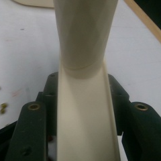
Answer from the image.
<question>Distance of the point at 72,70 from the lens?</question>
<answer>approximately 9.1 cm</answer>
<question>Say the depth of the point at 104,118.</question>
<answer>approximately 7.4 cm</answer>
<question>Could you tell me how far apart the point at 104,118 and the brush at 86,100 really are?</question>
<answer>approximately 1.3 cm</answer>
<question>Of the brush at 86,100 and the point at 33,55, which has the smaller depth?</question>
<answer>the brush at 86,100</answer>
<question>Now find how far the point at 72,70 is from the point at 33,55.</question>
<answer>approximately 9.6 cm</answer>
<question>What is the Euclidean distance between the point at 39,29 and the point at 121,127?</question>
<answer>approximately 17.2 cm</answer>
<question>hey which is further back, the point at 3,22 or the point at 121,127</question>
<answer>the point at 3,22</answer>
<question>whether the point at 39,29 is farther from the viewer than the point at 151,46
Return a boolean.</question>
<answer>false</answer>
